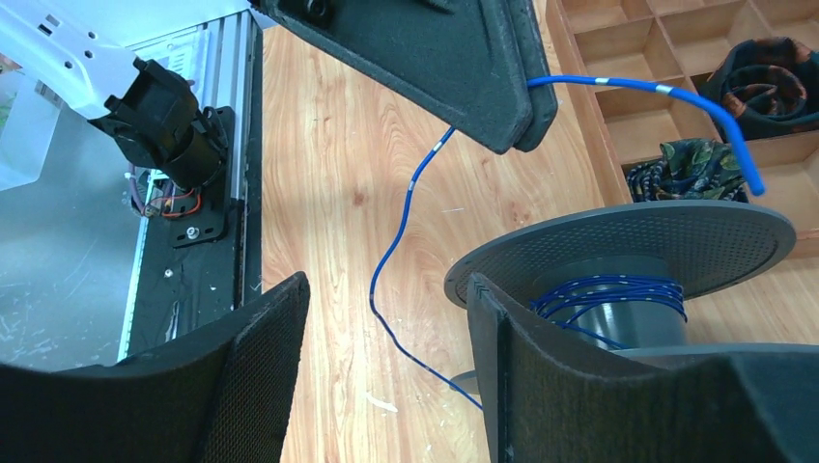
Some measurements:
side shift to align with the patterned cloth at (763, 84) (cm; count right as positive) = +32
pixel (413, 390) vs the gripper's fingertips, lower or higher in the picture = lower
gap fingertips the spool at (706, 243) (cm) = 18
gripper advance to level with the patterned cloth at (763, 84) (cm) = 25
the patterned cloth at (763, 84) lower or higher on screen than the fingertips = higher
